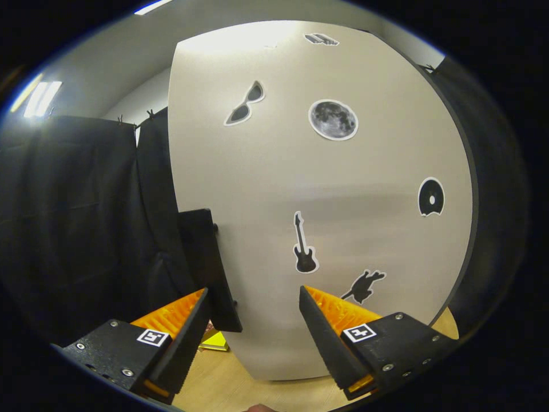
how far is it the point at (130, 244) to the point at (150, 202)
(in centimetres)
29.1 centimetres
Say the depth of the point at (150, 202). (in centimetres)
86.9 centimetres
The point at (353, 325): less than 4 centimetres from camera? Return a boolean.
False
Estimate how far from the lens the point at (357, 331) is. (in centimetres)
6.7 centimetres
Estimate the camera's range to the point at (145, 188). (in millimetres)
869 millimetres
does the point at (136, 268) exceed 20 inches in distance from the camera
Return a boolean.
True
